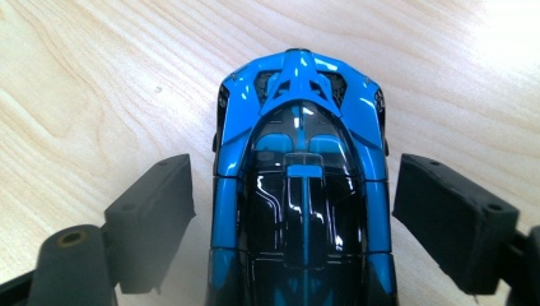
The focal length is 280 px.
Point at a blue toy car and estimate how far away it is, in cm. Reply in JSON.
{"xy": [301, 251], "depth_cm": 7.2}
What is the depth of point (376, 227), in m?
0.078
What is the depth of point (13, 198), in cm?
12.4
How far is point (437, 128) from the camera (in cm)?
13.0
